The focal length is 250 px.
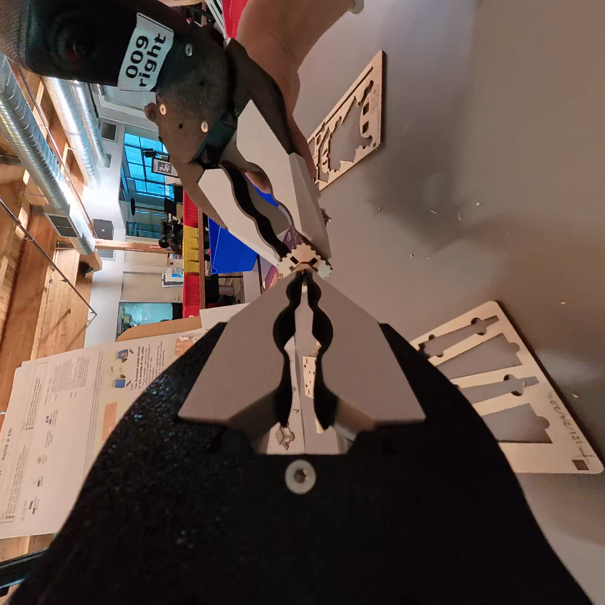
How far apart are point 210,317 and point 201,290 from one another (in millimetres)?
1426

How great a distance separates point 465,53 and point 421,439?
247mm

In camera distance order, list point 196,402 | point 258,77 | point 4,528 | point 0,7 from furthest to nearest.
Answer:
point 4,528 → point 258,77 → point 0,7 → point 196,402

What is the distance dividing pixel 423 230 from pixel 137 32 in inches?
8.45

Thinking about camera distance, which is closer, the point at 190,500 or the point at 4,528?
the point at 190,500

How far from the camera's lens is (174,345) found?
48.1cm

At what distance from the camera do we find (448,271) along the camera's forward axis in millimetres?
183

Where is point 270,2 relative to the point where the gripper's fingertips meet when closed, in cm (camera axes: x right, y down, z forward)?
(-2.1, -18.3, 1.5)

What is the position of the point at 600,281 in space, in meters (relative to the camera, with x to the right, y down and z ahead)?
(0.137, -0.010, 0.117)

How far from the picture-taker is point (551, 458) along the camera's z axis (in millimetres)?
129

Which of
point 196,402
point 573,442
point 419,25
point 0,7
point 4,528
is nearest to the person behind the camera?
point 196,402

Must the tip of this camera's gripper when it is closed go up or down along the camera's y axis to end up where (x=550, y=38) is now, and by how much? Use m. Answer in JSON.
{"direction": "up", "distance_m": 0.124}

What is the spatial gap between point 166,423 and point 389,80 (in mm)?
316

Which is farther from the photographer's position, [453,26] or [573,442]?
[453,26]

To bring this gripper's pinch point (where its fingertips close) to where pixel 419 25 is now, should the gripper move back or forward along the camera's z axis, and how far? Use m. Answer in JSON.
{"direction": "forward", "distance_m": 0.055}

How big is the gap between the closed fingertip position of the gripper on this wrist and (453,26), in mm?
214

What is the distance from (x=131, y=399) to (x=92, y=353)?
13.0 centimetres

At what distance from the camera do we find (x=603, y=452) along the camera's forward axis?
0.380 ft

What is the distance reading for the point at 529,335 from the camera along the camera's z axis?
0.141 metres

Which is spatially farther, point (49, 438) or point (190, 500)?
point (49, 438)

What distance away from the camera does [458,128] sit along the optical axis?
17.7 cm

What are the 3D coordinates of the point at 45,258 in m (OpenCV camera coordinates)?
(-4.776, -0.811, 4.718)

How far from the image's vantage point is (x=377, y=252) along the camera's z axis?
0.819 feet

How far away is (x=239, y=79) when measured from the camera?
149 millimetres

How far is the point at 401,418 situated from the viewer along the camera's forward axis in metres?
0.065

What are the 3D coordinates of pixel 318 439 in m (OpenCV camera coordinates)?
(0.022, 0.191, 0.353)

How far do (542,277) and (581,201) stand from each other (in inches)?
1.50
